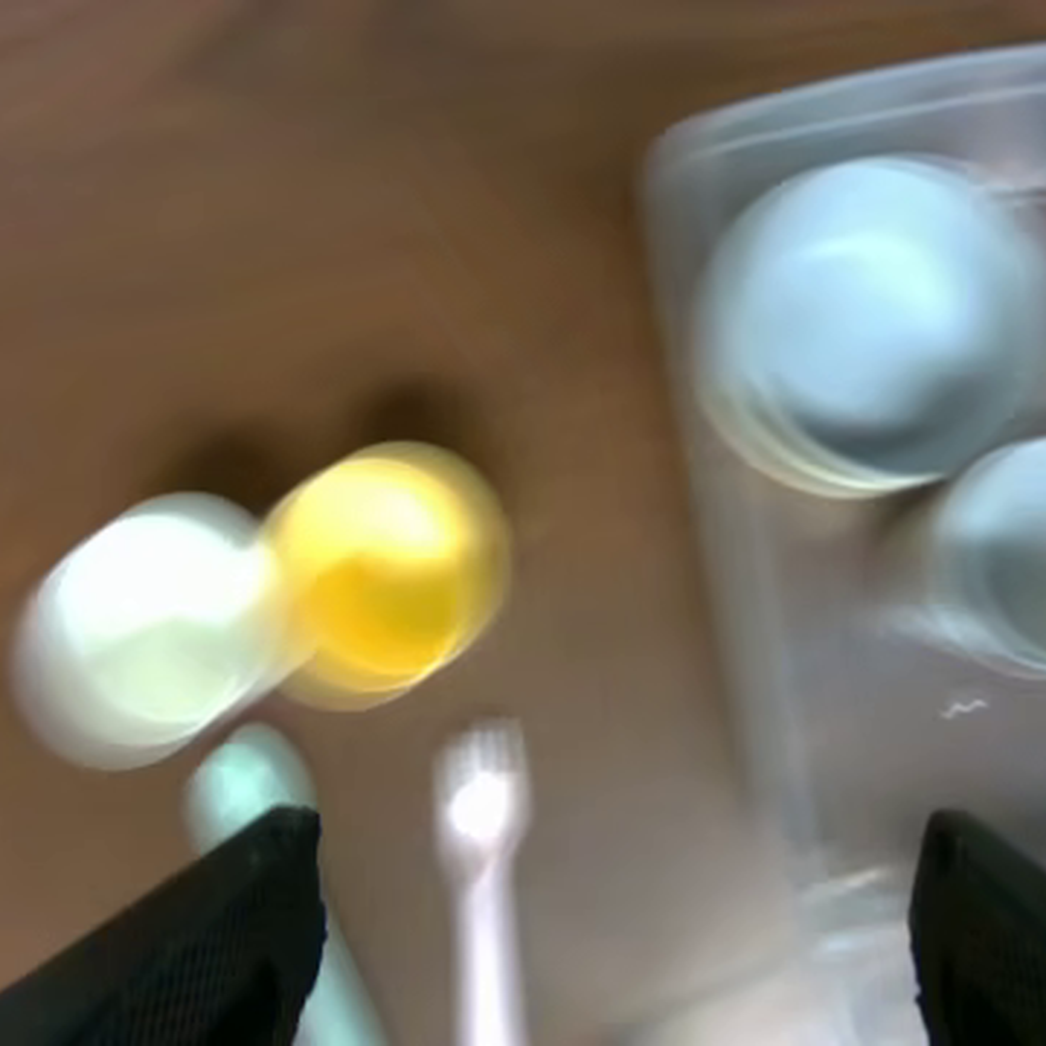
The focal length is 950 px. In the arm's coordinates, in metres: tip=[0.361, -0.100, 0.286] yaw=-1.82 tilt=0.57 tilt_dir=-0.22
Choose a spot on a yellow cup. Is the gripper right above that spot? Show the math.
Yellow cup: pixel (384, 536)
Spot straight below the gripper: (615, 689)
Gap right in the picture ~ -0.079 m
Gap up in the picture ~ 0.056 m
Picture right, in the arm's axes = (cos(yaw), sin(yaw)) = (cos(-1.82), sin(-1.82)) = (-0.247, -0.969)
Picture up, in the arm's axes = (-sin(yaw), cos(yaw)) = (0.969, -0.247)
Move = gap right * picture right + gap up * picture up = -0.079 * (-0.247, -0.969) + 0.056 * (0.969, -0.247) = (0.074, 0.063) m
Target = tip + move = (0.361, -0.100) + (0.074, 0.063) = (0.435, -0.037) m
Length of the move = sqrt(0.074**2 + 0.063**2) = 0.097 m
Lined up (within 0.02 m)? 0.097 >= 0.02, so no
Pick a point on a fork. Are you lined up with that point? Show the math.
Fork: pixel (483, 785)
Spot straight below the gripper: (615, 689)
Gap right in the picture ~ -0.054 m
Gap up in the picture ~ -0.040 m
Picture right, in the arm's axes = (cos(yaw), sin(yaw)) = (cos(-1.82), sin(-1.82)) = (-0.247, -0.969)
Picture up, in the arm's axes = (-sin(yaw), cos(yaw)) = (0.969, -0.247)
Move = gap right * picture right + gap up * picture up = -0.054 * (-0.247, -0.969) + (-0.040) * (0.969, -0.247) = (-0.025, 0.062) m
Target = tip + move = (0.361, -0.100) + (-0.025, 0.062) = (0.336, -0.038) m
Length of the move = sqrt((-0.025)**2 + 0.062**2) = 0.067 m
Lined up (within 0.02 m)? 0.067 >= 0.02, so no
